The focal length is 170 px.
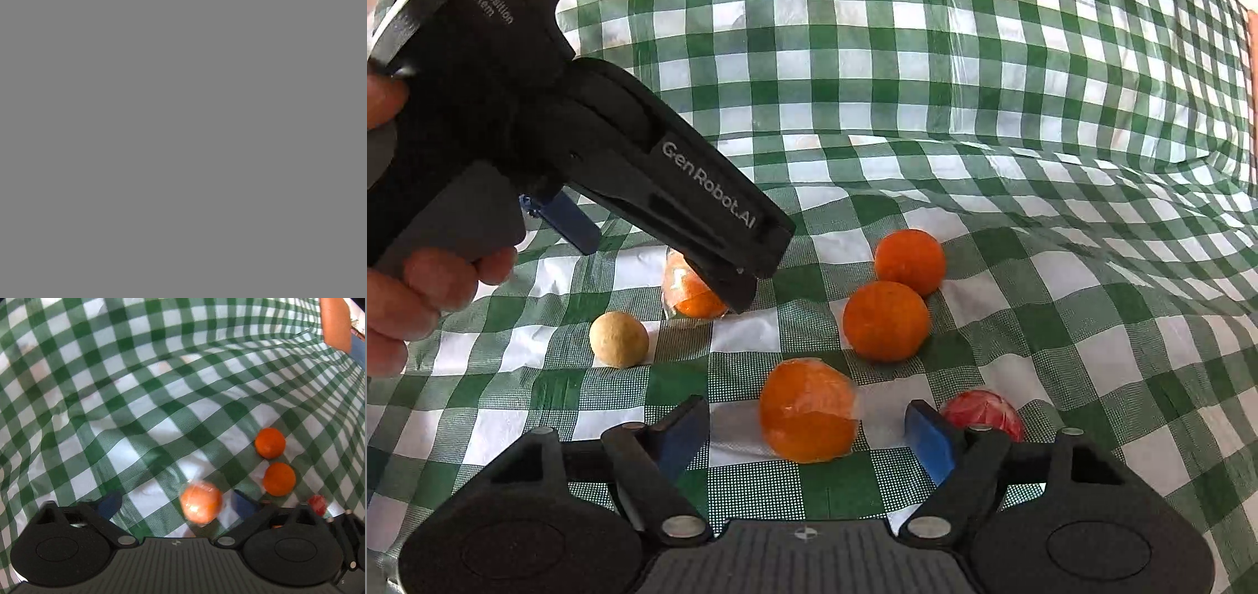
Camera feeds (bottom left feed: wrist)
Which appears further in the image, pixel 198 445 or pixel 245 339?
pixel 245 339

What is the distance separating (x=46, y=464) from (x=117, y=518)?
12.9cm

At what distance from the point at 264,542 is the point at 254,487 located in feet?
0.426

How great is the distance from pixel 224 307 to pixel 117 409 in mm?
310

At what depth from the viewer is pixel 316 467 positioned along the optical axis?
0.566 feet

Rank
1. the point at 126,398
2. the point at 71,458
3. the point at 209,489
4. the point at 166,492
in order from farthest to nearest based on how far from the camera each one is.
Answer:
the point at 126,398 → the point at 71,458 → the point at 166,492 → the point at 209,489

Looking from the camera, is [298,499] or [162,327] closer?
[298,499]

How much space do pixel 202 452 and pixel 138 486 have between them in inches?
3.08

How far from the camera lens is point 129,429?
0.205 metres

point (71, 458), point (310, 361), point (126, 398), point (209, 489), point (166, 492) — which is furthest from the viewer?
point (310, 361)

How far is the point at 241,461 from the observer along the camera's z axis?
0.184 metres

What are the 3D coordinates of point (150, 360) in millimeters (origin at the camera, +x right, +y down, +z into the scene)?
(-50, -164, 275)

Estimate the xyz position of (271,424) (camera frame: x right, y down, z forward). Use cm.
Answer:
(12.1, -3.4, 19.5)

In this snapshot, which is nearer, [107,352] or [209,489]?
[209,489]

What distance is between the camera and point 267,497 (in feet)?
0.542

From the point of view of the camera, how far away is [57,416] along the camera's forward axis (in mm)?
214

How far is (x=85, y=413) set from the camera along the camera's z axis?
21.9 centimetres

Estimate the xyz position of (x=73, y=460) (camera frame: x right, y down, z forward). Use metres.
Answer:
(-0.132, 0.013, 0.187)

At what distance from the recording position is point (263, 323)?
1.054 feet

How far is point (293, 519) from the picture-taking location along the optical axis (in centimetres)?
6.6

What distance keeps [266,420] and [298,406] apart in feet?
0.255

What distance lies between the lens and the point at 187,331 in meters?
0.269

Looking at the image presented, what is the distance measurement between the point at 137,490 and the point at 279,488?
14.8 cm
